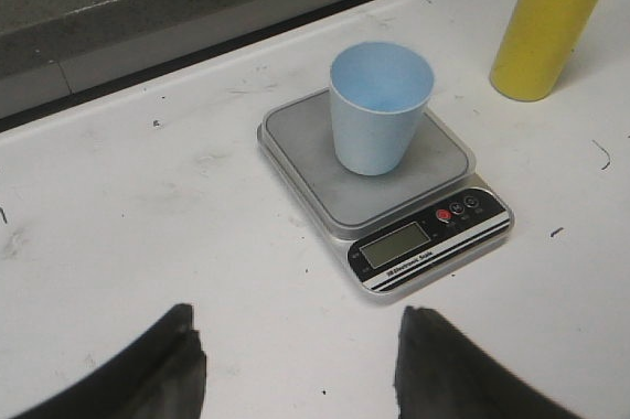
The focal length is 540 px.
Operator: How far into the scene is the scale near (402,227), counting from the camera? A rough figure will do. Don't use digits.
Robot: seventeen inches
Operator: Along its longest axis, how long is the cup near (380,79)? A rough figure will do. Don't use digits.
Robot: four inches
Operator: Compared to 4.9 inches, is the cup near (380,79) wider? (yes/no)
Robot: no
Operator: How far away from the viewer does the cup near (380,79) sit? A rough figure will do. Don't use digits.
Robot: seventeen inches
